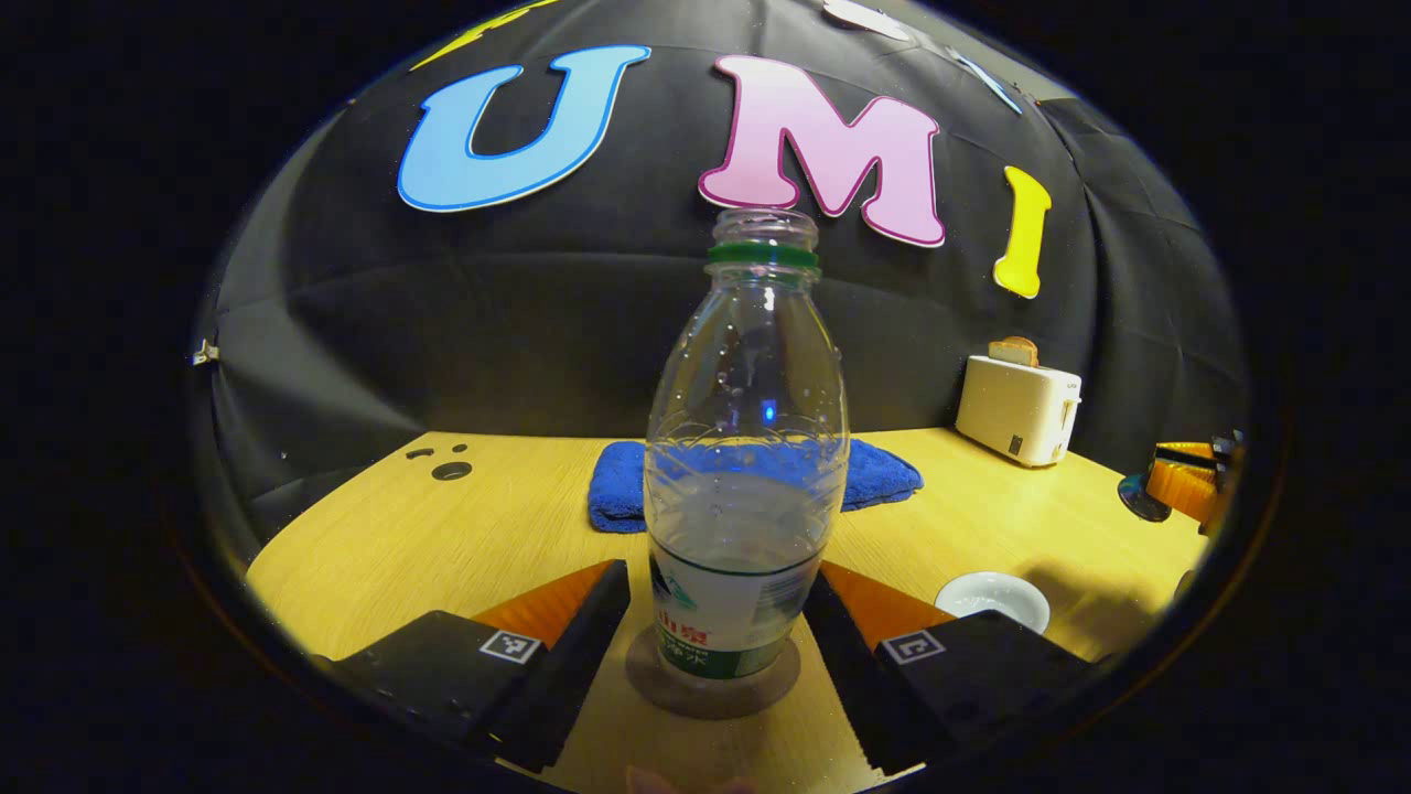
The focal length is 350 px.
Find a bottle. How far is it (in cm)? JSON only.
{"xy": [741, 485], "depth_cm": 9.1}
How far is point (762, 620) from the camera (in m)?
0.10
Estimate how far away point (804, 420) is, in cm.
9.1
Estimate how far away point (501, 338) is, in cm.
35.6
